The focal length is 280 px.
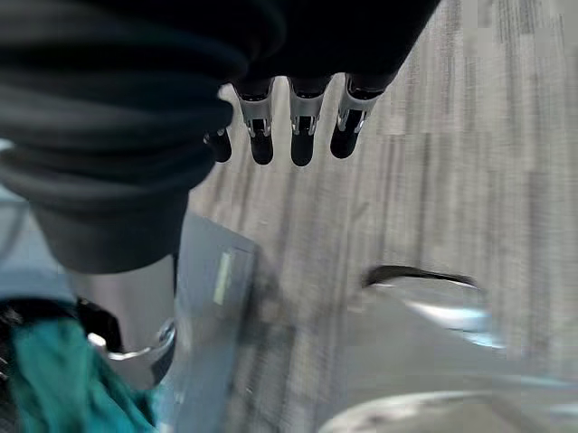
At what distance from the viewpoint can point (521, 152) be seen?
0.584 m

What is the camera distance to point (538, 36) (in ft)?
2.142

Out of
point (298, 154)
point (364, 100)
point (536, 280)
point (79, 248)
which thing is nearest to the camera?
point (79, 248)

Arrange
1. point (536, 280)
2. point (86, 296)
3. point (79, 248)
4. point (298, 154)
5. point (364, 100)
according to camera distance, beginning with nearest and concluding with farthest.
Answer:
point (79, 248)
point (86, 296)
point (364, 100)
point (298, 154)
point (536, 280)

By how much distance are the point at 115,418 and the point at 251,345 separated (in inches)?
12.69

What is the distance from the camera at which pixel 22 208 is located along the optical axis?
8.27 inches

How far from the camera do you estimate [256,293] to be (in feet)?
1.967

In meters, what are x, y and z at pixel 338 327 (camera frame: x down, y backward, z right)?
(0.215, -0.545, 0.096)

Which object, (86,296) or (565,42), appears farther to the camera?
(565,42)

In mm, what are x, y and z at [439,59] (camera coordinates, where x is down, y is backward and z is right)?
(-358, -685, 342)

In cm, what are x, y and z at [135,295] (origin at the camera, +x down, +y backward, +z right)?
(2.3, -8.0, -4.5)

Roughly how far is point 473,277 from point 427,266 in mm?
79

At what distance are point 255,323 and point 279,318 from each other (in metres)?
0.053

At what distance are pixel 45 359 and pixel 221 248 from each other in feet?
0.860

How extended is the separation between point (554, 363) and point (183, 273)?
0.614 m

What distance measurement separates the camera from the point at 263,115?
0.454 feet

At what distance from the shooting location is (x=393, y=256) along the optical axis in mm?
567

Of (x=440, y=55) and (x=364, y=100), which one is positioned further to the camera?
(x=440, y=55)

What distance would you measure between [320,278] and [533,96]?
574 mm

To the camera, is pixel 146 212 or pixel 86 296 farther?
pixel 86 296

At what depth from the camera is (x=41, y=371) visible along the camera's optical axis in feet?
0.840

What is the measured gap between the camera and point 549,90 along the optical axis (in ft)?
1.999

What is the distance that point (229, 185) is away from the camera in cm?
69.8
